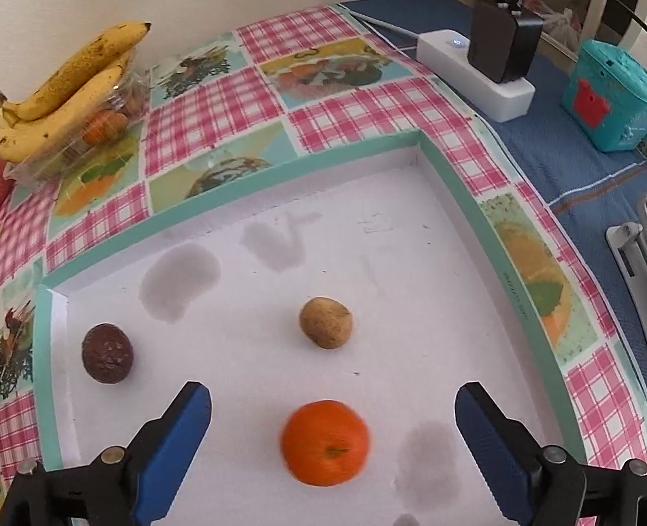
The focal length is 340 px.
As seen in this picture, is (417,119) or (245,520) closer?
(245,520)

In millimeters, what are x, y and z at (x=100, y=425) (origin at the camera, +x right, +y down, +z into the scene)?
(-145, 100, 161)

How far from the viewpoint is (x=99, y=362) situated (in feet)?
0.506

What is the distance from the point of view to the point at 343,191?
8.30 inches

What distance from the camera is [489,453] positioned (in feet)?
0.243

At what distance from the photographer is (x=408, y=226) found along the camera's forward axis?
0.194 meters

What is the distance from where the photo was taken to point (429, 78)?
0.247 metres

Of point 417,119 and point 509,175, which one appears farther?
point 417,119

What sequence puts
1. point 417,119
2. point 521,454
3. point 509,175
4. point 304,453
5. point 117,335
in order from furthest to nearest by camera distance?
1. point 417,119
2. point 509,175
3. point 117,335
4. point 304,453
5. point 521,454

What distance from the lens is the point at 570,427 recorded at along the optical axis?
11.2 centimetres

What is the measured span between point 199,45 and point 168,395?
415 millimetres

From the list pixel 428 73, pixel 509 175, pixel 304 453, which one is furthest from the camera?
pixel 428 73

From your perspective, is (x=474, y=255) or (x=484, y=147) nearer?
(x=474, y=255)

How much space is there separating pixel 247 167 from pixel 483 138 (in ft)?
0.571

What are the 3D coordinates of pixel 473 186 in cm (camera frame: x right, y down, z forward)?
(10.0, -5.3, 20.5)

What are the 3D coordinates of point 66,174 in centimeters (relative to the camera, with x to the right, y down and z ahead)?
(-28.2, -10.5, 28.0)

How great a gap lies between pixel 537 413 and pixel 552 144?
0.681 feet

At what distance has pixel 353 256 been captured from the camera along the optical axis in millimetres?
190

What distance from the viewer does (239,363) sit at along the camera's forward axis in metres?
0.171

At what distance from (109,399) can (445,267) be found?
0.730ft

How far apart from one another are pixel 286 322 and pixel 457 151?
16.6 cm

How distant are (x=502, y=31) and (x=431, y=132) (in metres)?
0.103

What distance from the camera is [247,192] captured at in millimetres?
198
